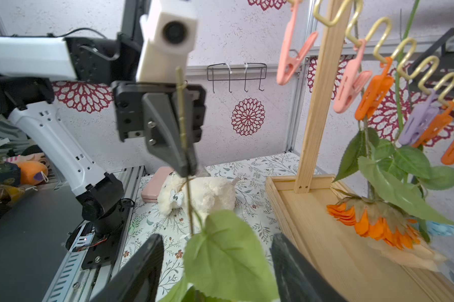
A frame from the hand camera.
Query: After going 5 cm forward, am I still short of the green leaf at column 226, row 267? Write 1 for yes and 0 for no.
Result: 0
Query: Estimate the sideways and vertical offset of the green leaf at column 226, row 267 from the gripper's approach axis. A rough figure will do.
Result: Right by 1 cm, then down by 7 cm
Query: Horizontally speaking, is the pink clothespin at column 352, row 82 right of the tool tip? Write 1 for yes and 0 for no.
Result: 1
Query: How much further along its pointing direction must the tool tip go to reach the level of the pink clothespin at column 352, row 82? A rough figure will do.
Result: Approximately 16 cm
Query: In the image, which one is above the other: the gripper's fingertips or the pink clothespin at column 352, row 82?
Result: The pink clothespin at column 352, row 82
